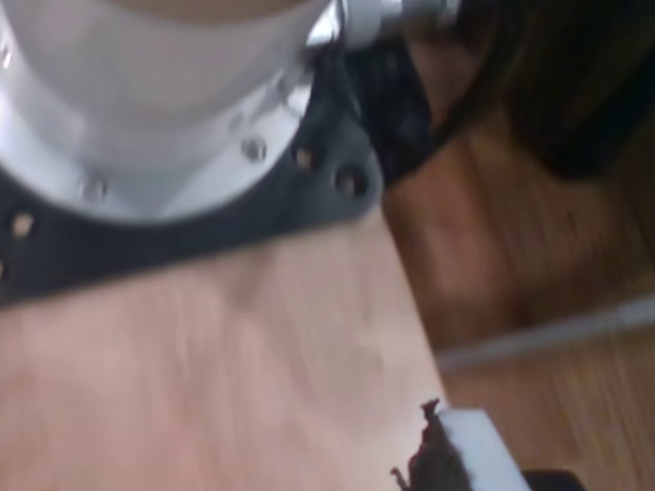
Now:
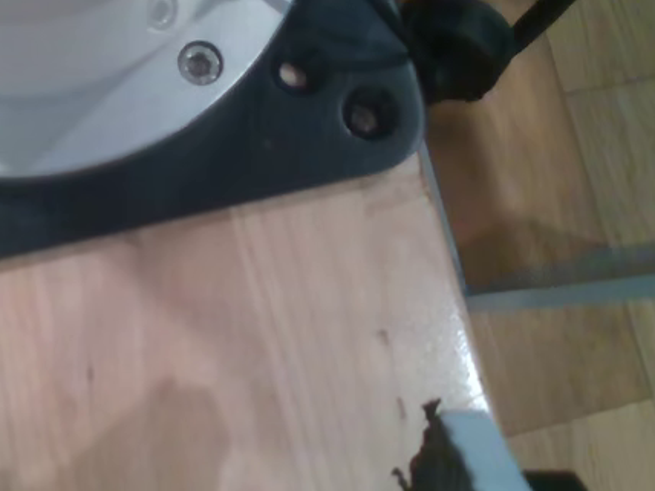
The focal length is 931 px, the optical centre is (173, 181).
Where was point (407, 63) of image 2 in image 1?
[371, 150]
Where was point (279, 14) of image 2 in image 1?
[296, 121]
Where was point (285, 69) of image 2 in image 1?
[299, 153]
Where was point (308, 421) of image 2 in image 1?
[324, 371]
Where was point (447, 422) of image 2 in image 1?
on the gripper
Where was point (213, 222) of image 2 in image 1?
[259, 250]
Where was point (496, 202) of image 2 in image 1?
[434, 285]
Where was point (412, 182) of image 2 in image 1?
[378, 225]
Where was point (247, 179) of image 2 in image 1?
[280, 223]
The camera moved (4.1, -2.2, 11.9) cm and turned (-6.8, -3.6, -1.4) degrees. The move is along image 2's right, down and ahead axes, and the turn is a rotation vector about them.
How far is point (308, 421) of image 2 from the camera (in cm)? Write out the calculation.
Match in image 1: (324, 371)
Lens distortion: small
Corrected for the turn = (324, 371) rotated by (6.8, 3.6, 1.4) degrees = (378, 264)
Parallax in y = 264 - 421 = -157 px
Pixels from centre = 264 - 181 = 83 px
Depth = (focal length * move down - pixels from centre * move ahead) / parallax = (931 * (-2.2) - 83 * 11.9) / (-157) = (-2048.2 - 987.7) / (-157) = -3035.9 / (-157) = 19.3 cm
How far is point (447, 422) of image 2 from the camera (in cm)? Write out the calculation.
Match in image 1: it moves with the camera, so can't triangulate
Depth ≈ 12.1 cm
